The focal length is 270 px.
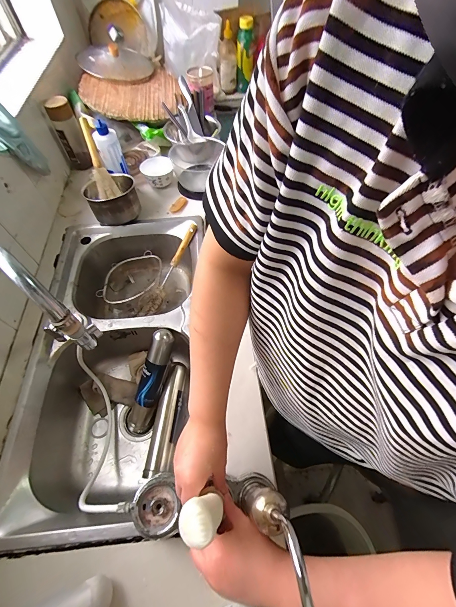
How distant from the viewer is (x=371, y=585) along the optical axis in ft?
0.82

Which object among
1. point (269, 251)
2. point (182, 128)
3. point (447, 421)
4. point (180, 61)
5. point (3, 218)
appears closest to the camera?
point (447, 421)

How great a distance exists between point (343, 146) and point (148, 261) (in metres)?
0.83

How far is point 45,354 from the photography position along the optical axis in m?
0.61

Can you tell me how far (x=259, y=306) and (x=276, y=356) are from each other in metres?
0.07

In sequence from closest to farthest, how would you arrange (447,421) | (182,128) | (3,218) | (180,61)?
1. (447,421)
2. (3,218)
3. (182,128)
4. (180,61)

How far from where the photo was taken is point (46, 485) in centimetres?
50.7

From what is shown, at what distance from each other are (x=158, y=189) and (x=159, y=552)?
3.022 feet

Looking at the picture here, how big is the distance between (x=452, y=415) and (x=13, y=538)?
2.067 feet

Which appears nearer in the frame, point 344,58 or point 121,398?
point 344,58

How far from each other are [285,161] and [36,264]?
78.6 cm

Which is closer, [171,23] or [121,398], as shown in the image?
[121,398]

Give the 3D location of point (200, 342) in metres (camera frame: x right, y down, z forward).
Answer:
(-0.035, 0.051, 0.354)

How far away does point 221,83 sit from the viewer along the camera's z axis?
3.890 ft

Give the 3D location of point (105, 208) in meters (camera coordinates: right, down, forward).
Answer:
(-0.334, -0.259, 0.746)

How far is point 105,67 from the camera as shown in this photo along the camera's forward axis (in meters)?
1.02

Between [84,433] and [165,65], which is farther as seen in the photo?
[165,65]

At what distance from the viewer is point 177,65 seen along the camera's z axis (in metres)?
1.14

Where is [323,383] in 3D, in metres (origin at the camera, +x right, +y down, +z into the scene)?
(0.110, 0.093, 0.318)

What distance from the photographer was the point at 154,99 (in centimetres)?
99.6

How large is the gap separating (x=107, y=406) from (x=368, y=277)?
0.70 m

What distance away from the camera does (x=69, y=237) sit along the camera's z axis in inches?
31.71

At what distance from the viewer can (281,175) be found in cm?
20.7
